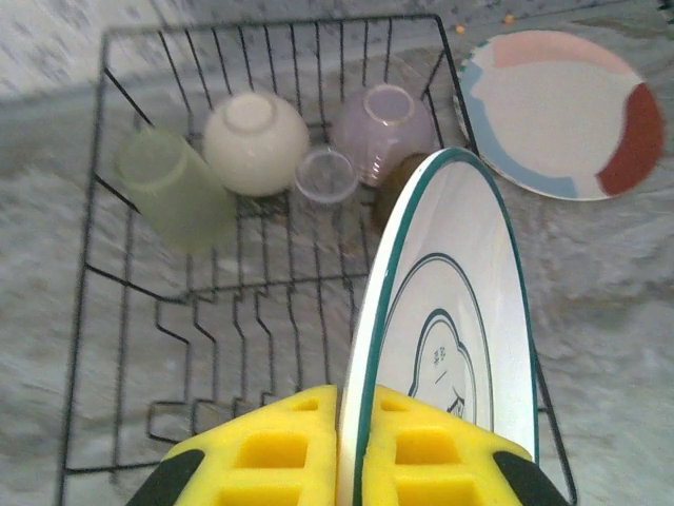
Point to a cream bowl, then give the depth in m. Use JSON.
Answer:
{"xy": [255, 127], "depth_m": 0.396}

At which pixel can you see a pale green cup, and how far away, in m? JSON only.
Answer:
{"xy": [174, 189], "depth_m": 0.324}

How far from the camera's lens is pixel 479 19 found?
0.591 m

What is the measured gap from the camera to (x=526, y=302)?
22.1 centimetres

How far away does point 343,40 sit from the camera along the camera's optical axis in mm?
562

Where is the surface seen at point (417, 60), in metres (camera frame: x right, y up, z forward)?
(0.102, 0.260, 0.553)

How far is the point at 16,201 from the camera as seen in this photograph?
18.04 inches

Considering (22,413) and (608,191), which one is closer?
(22,413)

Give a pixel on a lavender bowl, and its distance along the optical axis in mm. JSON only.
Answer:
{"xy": [384, 118], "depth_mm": 403}

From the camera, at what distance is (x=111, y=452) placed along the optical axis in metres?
0.369

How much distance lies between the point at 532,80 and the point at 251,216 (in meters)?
0.390

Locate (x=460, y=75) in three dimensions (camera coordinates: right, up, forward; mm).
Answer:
(150, 225, 518)

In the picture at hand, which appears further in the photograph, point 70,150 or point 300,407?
point 70,150

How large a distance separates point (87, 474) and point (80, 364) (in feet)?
0.326

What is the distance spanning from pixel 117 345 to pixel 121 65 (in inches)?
13.56

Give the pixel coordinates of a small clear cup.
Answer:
(328,174)

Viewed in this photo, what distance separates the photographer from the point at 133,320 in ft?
1.357

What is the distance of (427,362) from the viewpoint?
153mm

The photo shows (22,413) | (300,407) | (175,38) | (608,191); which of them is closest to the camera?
(300,407)

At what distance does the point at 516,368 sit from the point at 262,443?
185 mm

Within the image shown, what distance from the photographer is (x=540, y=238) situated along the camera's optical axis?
460mm
